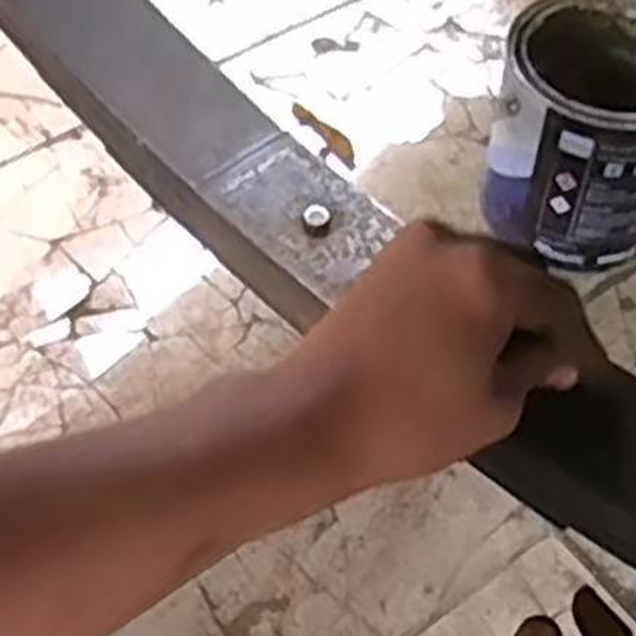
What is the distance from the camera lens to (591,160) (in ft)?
2.275

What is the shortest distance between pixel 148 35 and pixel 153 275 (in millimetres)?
274

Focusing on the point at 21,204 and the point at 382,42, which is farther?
the point at 382,42

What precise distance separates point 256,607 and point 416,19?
1.899 feet

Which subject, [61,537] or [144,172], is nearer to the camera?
[61,537]

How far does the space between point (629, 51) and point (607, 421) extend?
0.441 m

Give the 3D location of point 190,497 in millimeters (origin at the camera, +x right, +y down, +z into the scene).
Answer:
(-39, 55, 319)

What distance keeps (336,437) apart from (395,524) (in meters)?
0.337

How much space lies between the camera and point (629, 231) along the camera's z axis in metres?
0.753

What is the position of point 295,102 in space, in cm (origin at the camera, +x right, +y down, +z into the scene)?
(-1.9, -18.6, 90.9)

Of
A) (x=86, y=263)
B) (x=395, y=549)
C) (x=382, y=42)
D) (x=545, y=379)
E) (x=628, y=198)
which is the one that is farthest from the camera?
(x=382, y=42)

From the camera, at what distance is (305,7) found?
97.9 cm

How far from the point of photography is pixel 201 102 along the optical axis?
0.523 m

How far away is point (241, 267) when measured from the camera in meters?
0.490

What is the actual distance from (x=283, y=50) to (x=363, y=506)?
1.512 feet

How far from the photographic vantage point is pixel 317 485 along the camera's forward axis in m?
0.341

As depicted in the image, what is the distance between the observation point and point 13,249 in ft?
2.644

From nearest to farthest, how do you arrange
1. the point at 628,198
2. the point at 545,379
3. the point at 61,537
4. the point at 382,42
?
1. the point at 61,537
2. the point at 545,379
3. the point at 628,198
4. the point at 382,42

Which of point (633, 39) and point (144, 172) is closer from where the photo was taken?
point (144, 172)

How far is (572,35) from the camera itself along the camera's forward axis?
75.0cm

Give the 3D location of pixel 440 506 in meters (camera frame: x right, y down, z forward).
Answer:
(0.081, 0.124, 0.675)

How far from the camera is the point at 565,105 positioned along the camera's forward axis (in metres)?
0.683

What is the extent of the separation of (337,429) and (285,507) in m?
0.031
